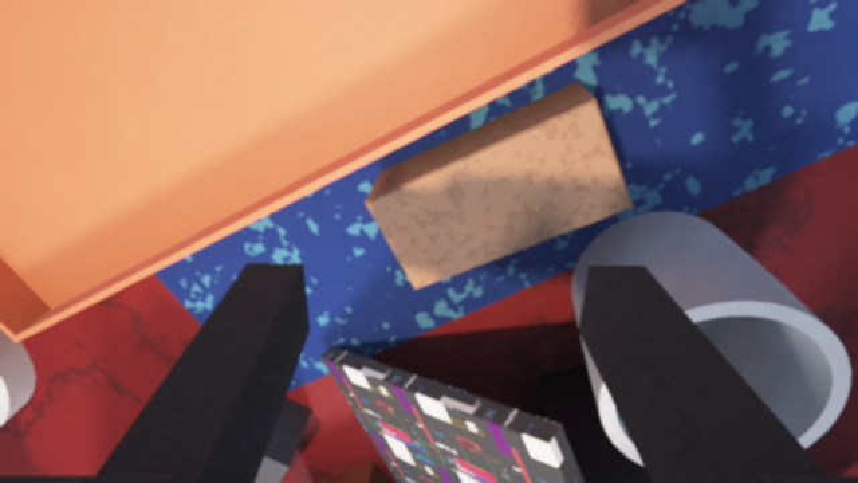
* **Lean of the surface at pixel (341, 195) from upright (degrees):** 90°
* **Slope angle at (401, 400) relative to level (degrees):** 37°
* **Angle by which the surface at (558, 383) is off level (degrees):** 90°
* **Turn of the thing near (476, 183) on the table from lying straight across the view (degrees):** 26°
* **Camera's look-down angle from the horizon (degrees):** 63°
